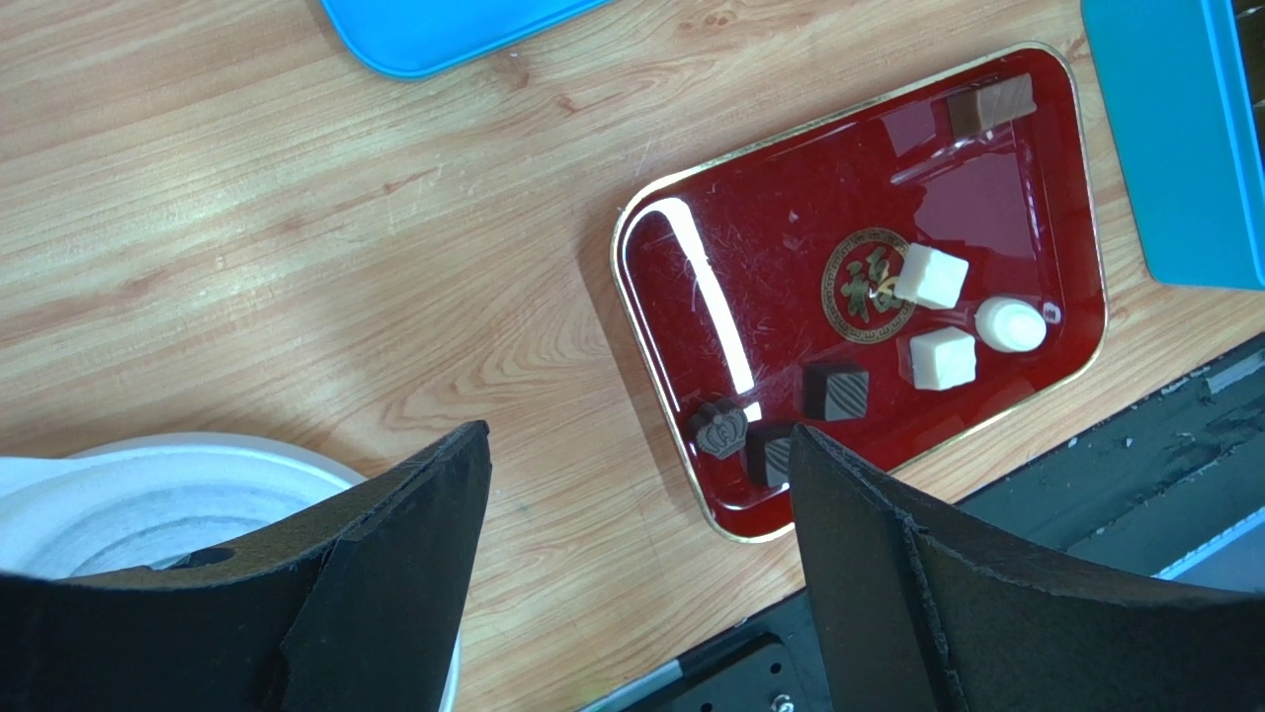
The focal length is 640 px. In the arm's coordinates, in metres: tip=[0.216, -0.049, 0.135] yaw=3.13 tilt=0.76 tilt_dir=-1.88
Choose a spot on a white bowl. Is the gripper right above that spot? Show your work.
White bowl: at (148, 489)
Where the gripper would land: (557, 360)
Offset right in the picture ~ -0.149 m
Offset up in the picture ~ -0.041 m
Picture right, in the arm's axes = (cos(yaw), sin(yaw)) = (cos(3.13), sin(3.13)) = (-1.000, 0.012)
Picture up, in the arm's axes = (-sin(yaw), cos(yaw)) = (-0.012, -1.000)
Move = offset right * picture right + offset up * picture up = -0.149 * (-1.000, 0.012) + (-0.041) * (-0.012, -1.000) = (0.149, 0.039) m
Goal = tip + move = (0.216, -0.049) + (0.149, 0.039) = (0.365, -0.010) m
Distance to move = sqrt(0.149**2 + 0.039**2) = 0.154 m
Lined up (within 0.02 m)? 0.154 >= 0.02, so no
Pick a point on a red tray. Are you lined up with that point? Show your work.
Red tray: at (772, 267)
Where the gripper would land: (557, 360)
Offset right in the picture ~ 0.098 m
Offset up in the picture ~ 0.040 m
Picture right, in the arm's axes = (cos(yaw), sin(yaw)) = (cos(3.13), sin(3.13)) = (-1.000, 0.012)
Picture up, in the arm's axes = (-sin(yaw), cos(yaw)) = (-0.012, -1.000)
Move = offset right * picture right + offset up * picture up = 0.098 * (-1.000, 0.012) + 0.040 * (-0.012, -1.000) = (-0.098, -0.039) m
Goal = tip + move = (0.216, -0.049) + (-0.098, -0.039) = (0.118, -0.088) m
Distance to move = sqrt((-0.098)**2 + (-0.039)**2) = 0.105 m
Lined up (within 0.02 m)? 0.105 >= 0.02, so no
